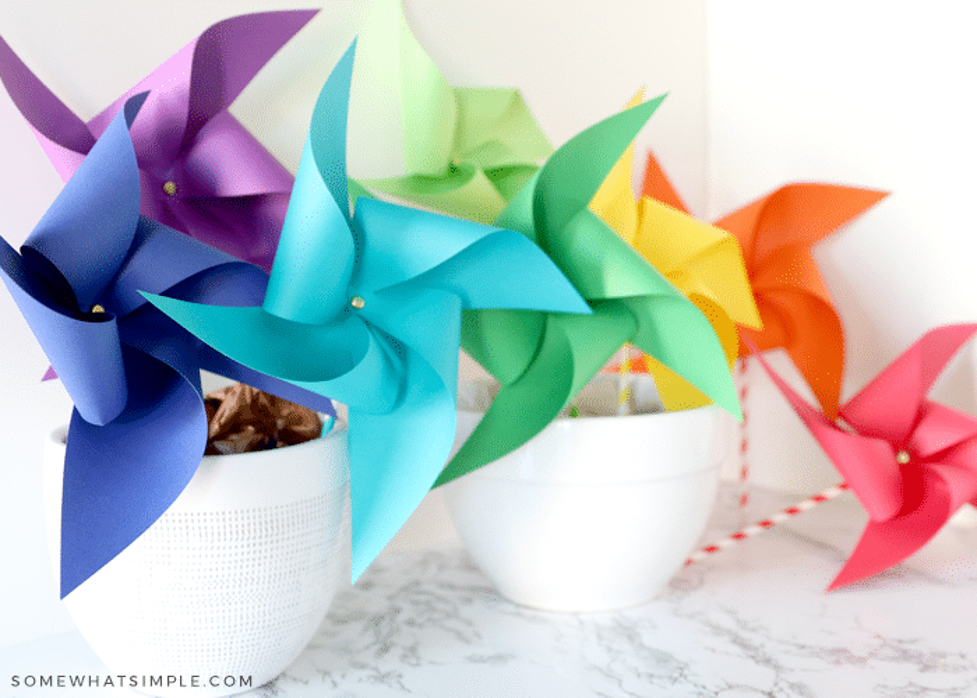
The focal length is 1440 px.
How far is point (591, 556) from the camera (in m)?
0.703
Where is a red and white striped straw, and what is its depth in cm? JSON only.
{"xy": [768, 522], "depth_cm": 80.5}
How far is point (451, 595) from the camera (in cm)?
75.2
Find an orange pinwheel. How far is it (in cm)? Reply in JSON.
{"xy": [787, 271], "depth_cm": 83.6}
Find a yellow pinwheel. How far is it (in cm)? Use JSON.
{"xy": [683, 267], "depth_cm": 71.8}
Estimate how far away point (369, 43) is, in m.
0.780
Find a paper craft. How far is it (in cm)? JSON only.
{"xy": [374, 320], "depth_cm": 64.0}
